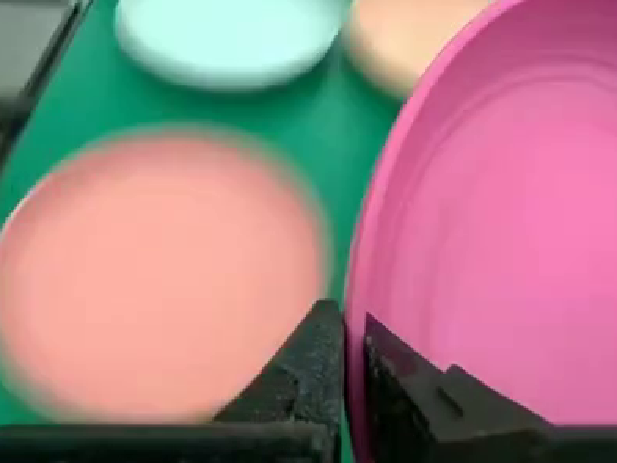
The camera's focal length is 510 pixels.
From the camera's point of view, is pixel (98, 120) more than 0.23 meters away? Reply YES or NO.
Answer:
YES
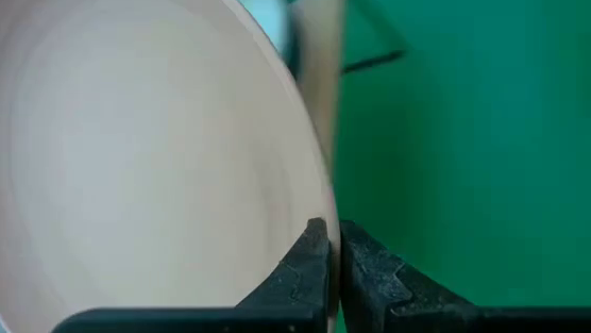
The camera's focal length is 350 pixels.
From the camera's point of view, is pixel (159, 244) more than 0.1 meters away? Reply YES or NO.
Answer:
YES
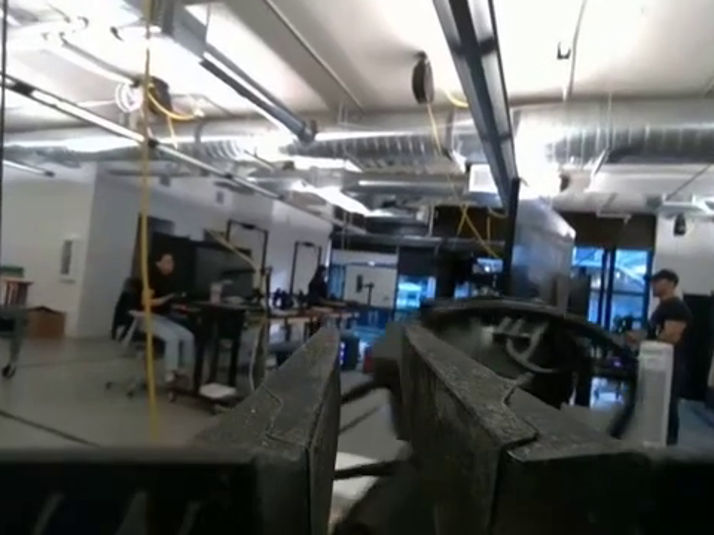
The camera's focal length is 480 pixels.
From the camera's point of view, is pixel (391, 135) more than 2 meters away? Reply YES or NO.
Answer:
YES
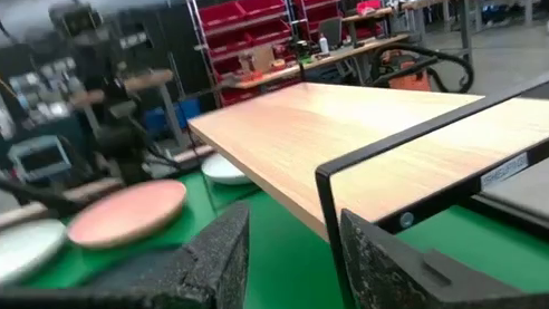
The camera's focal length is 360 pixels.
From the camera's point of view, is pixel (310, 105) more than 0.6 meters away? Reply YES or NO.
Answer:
NO
